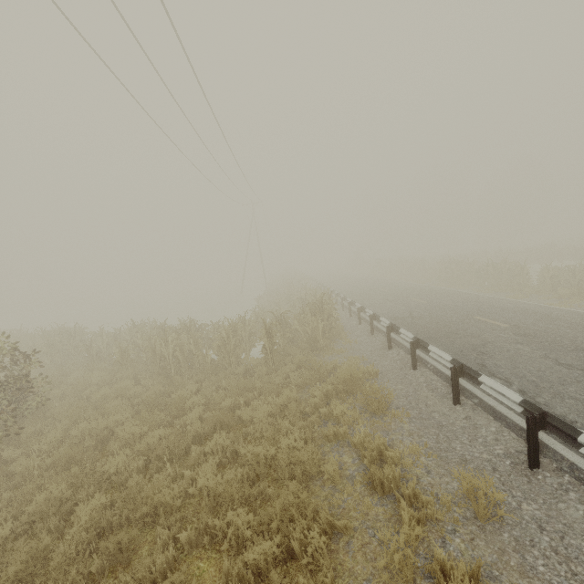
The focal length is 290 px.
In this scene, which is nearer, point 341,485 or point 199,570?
point 199,570

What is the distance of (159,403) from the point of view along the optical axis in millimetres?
8266

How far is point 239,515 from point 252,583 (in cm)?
73

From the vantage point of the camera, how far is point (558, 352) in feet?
25.3

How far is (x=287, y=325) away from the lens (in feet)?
41.1

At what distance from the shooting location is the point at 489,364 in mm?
7727

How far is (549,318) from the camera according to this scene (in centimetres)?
1062

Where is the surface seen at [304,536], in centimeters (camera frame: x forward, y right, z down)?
(384, 16, 321)

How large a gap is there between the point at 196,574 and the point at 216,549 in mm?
356

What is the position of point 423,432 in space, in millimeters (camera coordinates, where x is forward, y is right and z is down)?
(5727, 2586, 2747)

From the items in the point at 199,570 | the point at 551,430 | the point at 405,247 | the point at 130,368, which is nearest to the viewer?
the point at 199,570

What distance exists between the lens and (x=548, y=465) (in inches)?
176

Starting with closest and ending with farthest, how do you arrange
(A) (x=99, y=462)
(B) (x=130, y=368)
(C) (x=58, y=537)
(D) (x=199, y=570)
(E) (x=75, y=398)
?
(D) (x=199, y=570)
(C) (x=58, y=537)
(A) (x=99, y=462)
(E) (x=75, y=398)
(B) (x=130, y=368)

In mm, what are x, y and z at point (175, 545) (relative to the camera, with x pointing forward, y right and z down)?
(4270, -1701, 3702)

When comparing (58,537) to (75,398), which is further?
(75,398)

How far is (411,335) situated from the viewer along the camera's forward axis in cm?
905

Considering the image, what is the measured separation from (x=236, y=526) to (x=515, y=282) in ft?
67.5

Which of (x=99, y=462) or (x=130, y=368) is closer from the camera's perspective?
(x=99, y=462)
